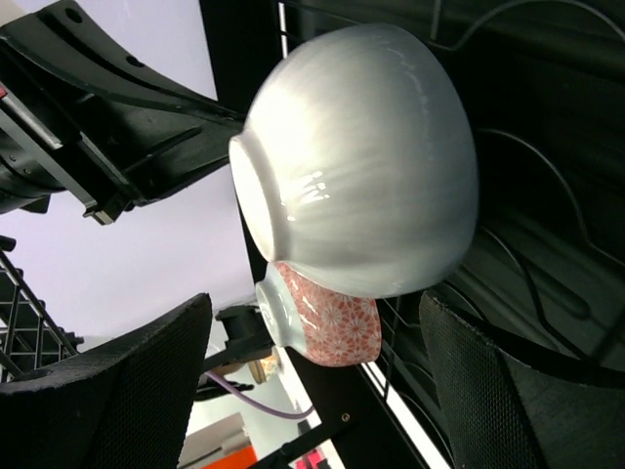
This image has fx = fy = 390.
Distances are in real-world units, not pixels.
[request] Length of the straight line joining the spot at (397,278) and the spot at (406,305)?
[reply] 5.0 inches
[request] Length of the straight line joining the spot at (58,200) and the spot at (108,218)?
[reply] 21.7 inches
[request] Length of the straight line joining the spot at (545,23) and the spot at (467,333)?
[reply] 4.1 inches
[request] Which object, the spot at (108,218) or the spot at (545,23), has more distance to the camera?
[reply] the spot at (108,218)
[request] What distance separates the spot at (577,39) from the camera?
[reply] 4.6 inches
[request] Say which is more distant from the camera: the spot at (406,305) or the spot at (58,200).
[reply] the spot at (58,200)
